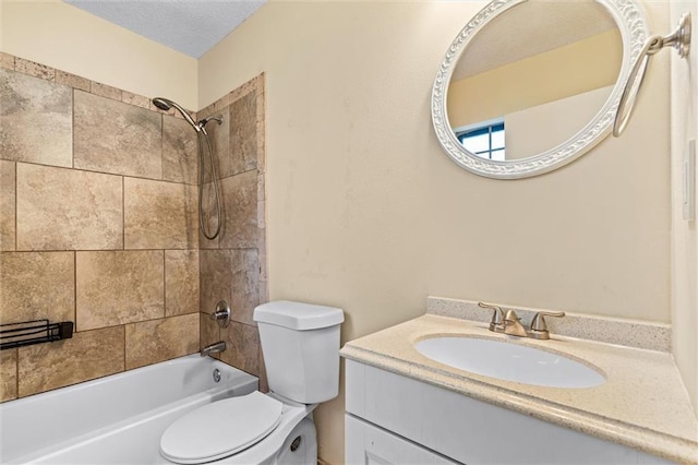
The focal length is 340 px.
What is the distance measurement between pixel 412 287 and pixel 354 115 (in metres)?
0.80

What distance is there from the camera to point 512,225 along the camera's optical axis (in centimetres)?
108

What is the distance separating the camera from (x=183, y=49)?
7.72 feet

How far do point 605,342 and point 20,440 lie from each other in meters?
2.42

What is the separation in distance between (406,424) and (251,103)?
189cm

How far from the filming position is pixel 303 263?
5.65ft

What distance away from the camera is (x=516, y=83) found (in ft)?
3.59

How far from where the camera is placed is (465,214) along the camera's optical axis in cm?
117

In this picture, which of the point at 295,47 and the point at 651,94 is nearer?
the point at 651,94

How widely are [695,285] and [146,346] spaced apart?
8.23ft

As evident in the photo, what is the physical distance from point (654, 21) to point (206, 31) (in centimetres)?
227

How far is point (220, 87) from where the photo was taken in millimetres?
2273

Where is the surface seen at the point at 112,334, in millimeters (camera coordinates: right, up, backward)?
(-1398, -604, -1989)

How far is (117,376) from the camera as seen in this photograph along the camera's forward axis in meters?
1.95

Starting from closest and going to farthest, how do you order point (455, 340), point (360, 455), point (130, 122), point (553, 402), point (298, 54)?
point (553, 402), point (360, 455), point (455, 340), point (298, 54), point (130, 122)

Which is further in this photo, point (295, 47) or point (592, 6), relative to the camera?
point (295, 47)

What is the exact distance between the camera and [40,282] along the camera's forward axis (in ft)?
5.76

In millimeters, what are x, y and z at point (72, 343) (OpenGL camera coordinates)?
(-1521, -609, -1849)

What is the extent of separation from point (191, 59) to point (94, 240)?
1.44 metres

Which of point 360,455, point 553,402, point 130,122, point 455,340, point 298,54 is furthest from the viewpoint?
point 130,122

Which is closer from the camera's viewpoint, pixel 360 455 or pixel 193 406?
pixel 360 455

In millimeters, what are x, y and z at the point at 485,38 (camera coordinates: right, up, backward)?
(465, 658, -1143)

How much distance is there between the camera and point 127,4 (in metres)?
1.91
